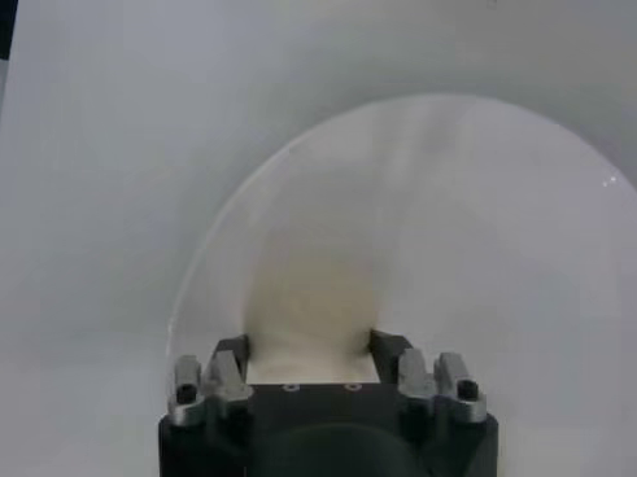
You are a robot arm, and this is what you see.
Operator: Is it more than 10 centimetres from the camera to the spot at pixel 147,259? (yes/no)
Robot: yes
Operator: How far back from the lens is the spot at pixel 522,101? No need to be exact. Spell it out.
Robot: twenty-seven centimetres
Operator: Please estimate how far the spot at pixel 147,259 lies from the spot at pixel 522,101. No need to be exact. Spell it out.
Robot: twenty-five centimetres
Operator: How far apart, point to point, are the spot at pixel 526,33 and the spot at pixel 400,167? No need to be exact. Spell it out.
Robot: thirteen centimetres
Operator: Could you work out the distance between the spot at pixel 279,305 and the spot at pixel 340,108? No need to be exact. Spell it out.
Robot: twelve centimetres
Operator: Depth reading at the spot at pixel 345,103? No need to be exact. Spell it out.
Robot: twenty-five centimetres
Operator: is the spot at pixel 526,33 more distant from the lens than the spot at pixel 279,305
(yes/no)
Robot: yes
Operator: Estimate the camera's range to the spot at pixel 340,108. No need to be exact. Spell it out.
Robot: twenty-five centimetres
